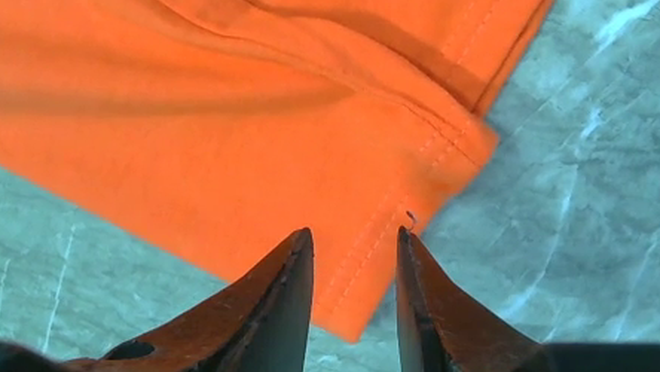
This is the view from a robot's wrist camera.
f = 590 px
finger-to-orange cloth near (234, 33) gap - 0.08 m
